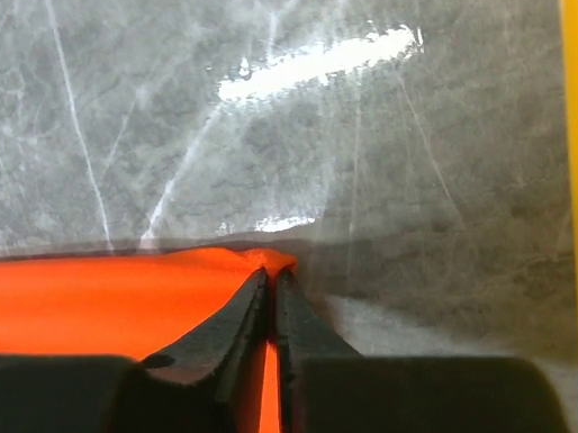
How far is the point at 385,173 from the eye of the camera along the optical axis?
123mm

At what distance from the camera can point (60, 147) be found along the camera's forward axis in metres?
0.197

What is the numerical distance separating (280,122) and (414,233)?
0.168ft

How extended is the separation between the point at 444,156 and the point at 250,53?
0.063 m

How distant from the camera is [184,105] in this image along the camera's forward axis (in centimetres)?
15.0

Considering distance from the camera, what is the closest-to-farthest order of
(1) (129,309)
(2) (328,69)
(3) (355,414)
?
(3) (355,414) → (2) (328,69) → (1) (129,309)

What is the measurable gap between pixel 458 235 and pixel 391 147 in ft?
0.097

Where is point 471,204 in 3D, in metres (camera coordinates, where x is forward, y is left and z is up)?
(0.114, -0.047, 0.003)

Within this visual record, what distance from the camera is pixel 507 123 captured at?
10.3cm

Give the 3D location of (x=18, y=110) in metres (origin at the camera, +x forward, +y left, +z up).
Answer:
(0.203, 0.125, 0.049)

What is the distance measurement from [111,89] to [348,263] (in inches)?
4.26

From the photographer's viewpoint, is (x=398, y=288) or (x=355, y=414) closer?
(x=355, y=414)

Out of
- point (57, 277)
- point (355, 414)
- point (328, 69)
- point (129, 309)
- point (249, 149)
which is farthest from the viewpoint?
point (57, 277)

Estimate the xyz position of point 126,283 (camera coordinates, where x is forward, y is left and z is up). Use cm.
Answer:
(20.0, 7.4, -3.1)

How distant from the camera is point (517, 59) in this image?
0.317 feet

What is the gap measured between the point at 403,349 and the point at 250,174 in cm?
7.6

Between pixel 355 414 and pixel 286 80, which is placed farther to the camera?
pixel 286 80

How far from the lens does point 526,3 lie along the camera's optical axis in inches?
3.63

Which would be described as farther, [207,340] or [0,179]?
[0,179]

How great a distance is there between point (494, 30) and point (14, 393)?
10.7 cm

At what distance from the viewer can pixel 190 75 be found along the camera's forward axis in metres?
0.144

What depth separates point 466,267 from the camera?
0.121 m

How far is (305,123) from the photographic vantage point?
13.0 cm
